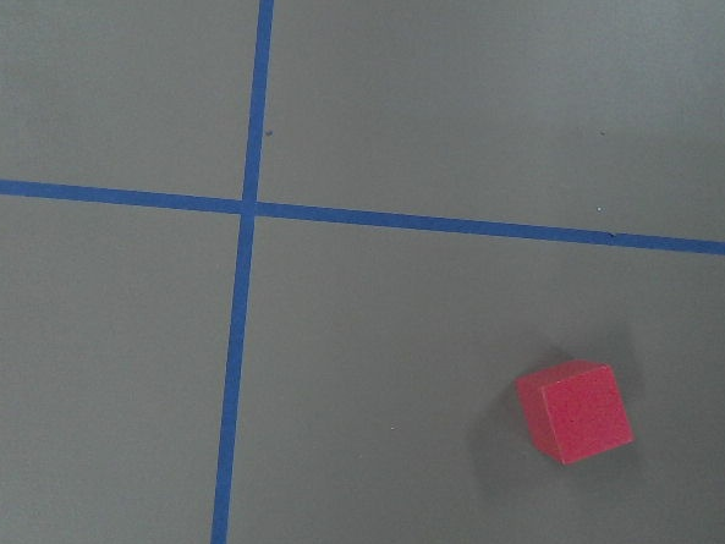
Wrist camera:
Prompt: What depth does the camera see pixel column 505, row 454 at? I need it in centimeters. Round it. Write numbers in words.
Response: forty centimetres

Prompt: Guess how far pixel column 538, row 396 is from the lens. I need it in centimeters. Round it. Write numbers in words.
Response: thirty-six centimetres

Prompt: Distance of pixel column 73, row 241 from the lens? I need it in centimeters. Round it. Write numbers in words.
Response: thirty-eight centimetres

